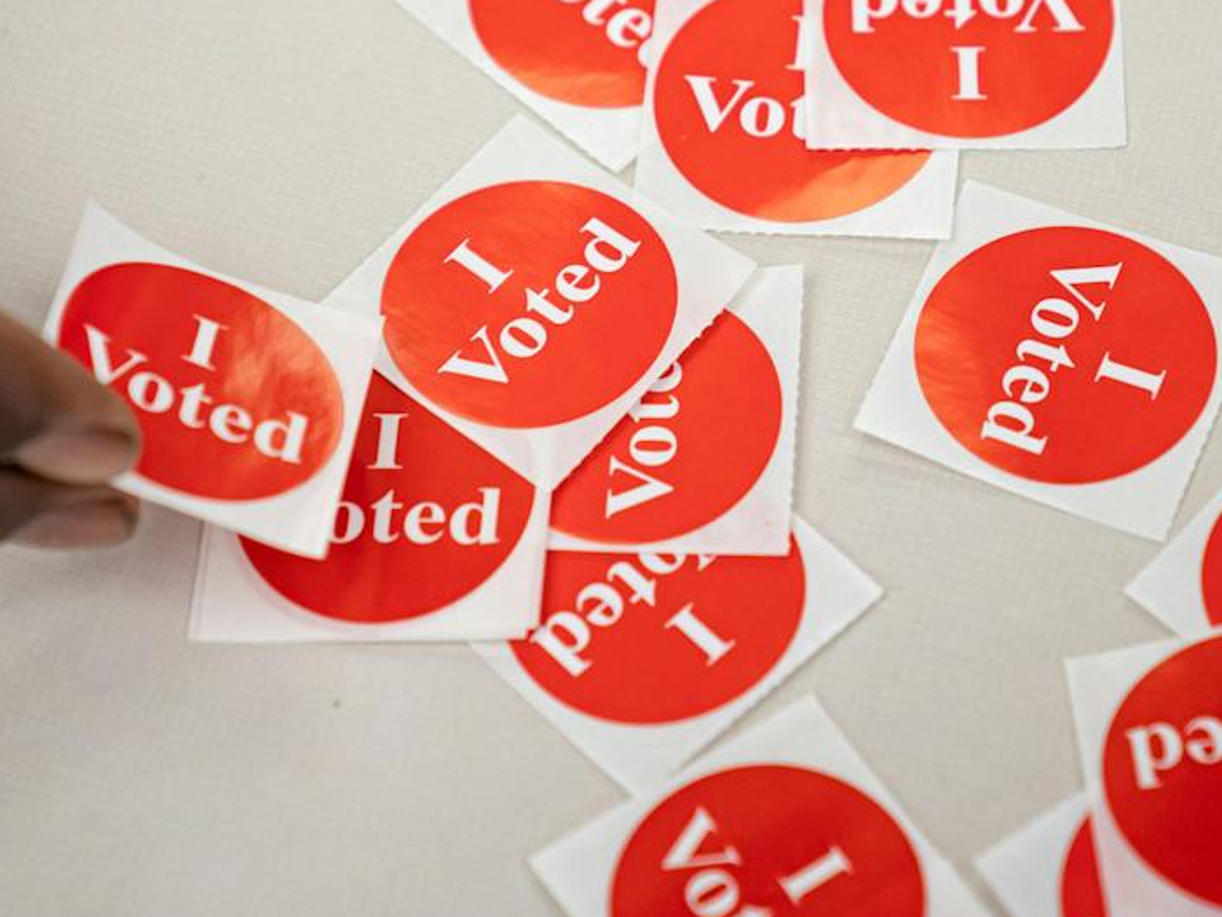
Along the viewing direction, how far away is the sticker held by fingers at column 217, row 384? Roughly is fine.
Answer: Looks like 33 cm.
